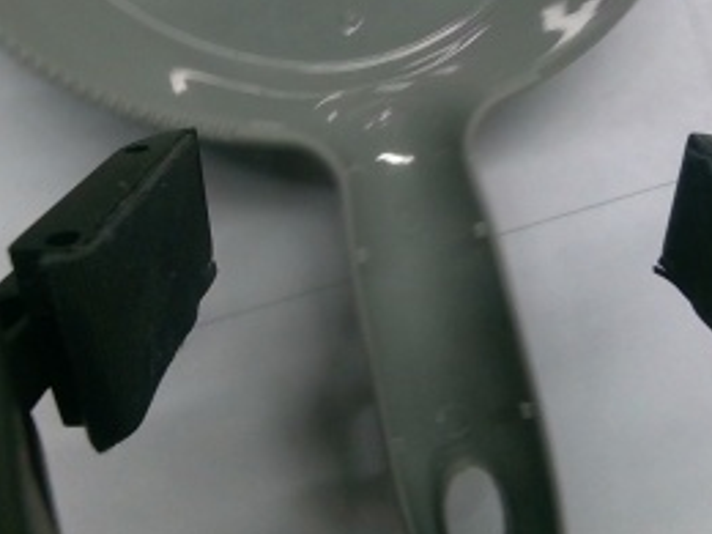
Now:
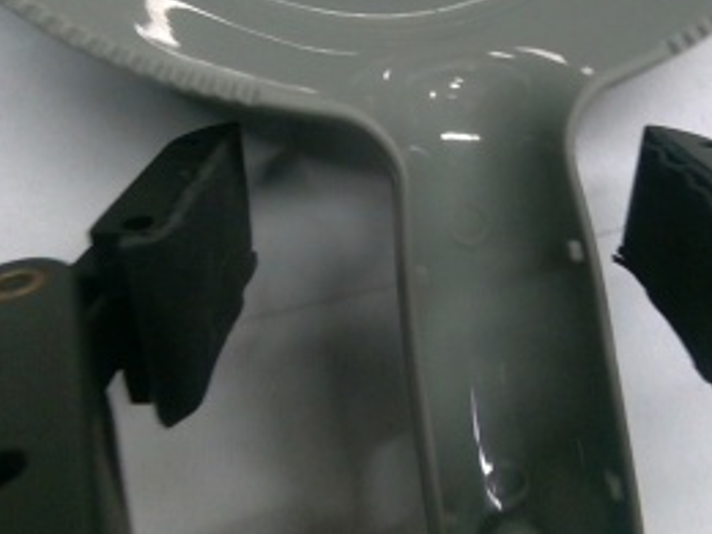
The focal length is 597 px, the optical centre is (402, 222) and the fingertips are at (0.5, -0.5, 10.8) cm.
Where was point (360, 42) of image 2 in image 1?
[318, 86]
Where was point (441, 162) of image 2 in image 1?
[378, 179]
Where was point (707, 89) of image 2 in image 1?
[613, 99]
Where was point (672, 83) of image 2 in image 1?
[579, 96]
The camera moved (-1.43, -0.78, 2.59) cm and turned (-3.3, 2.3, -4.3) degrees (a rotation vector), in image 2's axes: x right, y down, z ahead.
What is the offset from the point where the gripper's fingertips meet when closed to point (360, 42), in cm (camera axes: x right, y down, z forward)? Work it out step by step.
Match in image 1: (318, 86)
Lens distortion: small
With the camera's turn undone = (318, 86) rotated by (3.3, -2.3, 4.3) degrees = (304, 41)
Disparity in x = 304 - 360 = -56 px
Pixels from centre = 304 - 402 = -98 px
Depth = (focal length * move right - pixels from centre * move ahead) / disparity = (597 * (-1.43) - (-98) * 2.59) / (-56) = (-853.71 - (-253.82)) / (-56) = -599.89 / (-56) = 10.7 cm
Right of the camera = (x - centre x) * depth / focal length = (360 - 402) * 10.7 / 597 = -0.8 cm
Down from the camera = (y - centre y) * depth / focal length = (42 - 222) * 10.7 / 597 = -3.2 cm
From the fingertips = (right, down, depth) - fingertips = (-0.8, -3.2, 10.7) - (0.5, -0.5, 10.8) = (-1.3, -2.7, -0.1) cm
Is that point where the fingertips would close? no
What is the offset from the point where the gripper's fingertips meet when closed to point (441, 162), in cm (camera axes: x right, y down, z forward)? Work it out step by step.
Match in image 1: (378, 179)
Lens distortion: small
With the camera's turn undone = (378, 179) rotated by (3.3, -2.3, 4.3) degrees = (358, 142)
Disparity in x = 358 - 441 = -83 px
Pixels from centre = 358 - 402 = -44 px
Depth = (focal length * move right - pixels from centre * move ahead) / disparity = (597 * (-1.43) - (-44) * 2.59) / (-83) = (-853.71 - (-113.96)) / (-83) = -739.75 / (-83) = 8.9 cm
Right of the camera = (x - centre x) * depth / focal length = (441 - 402) * 8.9 / 597 = 0.6 cm
Down from the camera = (y - centre y) * depth / focal length = (162 - 222) * 8.9 / 597 = -0.9 cm
From the fingertips = (right, down, depth) - fingertips = (0.6, -0.9, 8.9) - (0.5, -0.5, 10.8) = (0.1, -0.4, -1.9) cm
Is that point where the fingertips would close? yes
